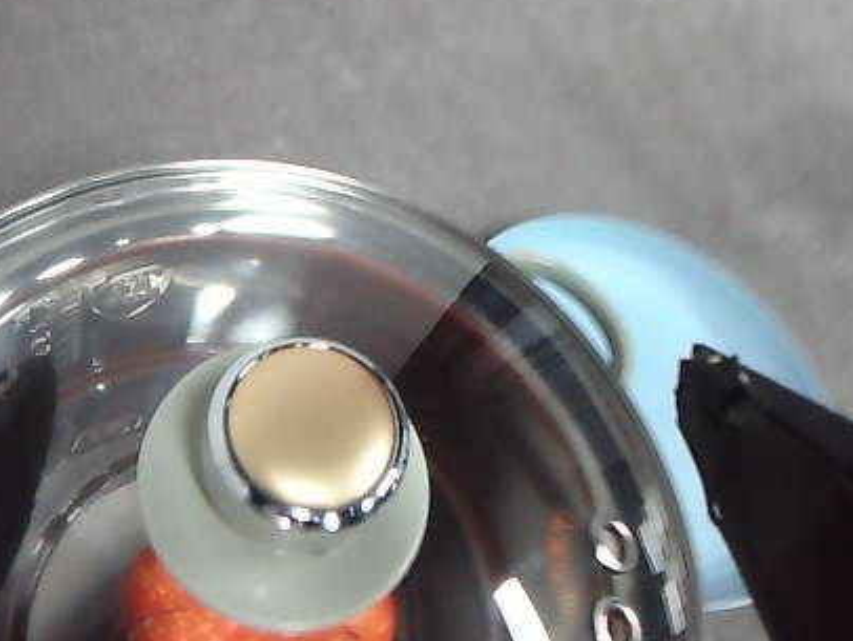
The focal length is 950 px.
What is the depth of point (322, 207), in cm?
33.5
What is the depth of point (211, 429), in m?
0.21
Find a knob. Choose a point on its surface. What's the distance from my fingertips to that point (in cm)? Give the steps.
Where the fingertips would meet: pixel (370, 380), depth: about 13.3 cm
Knob: pixel (307, 427), depth: about 21.4 cm
Forward = object depth - fingertip depth = 21.4 - 13.3 = 8.1 cm
Right of the fingertips: about -1.4 cm
Down from the fingertips: about 2.7 cm
Straight-line distance = sqrt(forward^2 + right^2 + down^2) = sqrt(8.1^2 + (-1.4)^2 + 2.7^2) = 8.7 cm
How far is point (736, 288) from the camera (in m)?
0.53
